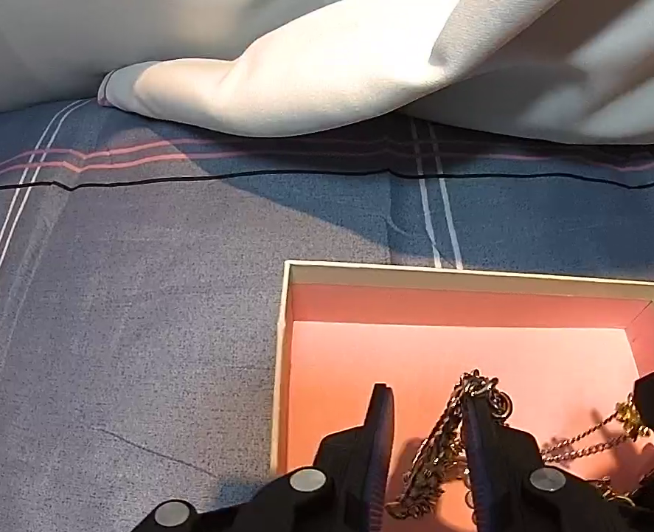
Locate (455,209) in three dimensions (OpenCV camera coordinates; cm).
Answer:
(8.0, -3.6, 27.5)

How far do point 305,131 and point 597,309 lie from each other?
0.582 feet

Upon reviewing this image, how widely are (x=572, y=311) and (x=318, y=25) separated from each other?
0.197 metres

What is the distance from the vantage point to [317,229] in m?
0.260

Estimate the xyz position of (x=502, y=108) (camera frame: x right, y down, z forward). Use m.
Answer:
(0.105, -0.100, 0.255)

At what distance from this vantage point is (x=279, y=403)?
15.4 centimetres

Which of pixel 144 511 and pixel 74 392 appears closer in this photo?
pixel 144 511

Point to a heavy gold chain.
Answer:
[438,458]

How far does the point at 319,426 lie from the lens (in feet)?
0.647

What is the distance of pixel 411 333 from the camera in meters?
0.224

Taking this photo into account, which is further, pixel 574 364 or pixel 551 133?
pixel 551 133

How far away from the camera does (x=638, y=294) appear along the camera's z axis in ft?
0.643

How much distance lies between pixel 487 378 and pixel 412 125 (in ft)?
0.646

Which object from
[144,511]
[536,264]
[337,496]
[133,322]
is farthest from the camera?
[536,264]

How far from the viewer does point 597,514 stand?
5.7 cm

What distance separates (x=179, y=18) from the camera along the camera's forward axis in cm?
27.5

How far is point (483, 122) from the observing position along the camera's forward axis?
0.925 ft

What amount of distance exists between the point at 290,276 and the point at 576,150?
253 millimetres

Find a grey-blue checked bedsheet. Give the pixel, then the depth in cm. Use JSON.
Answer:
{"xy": [84, 341], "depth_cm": 22.0}
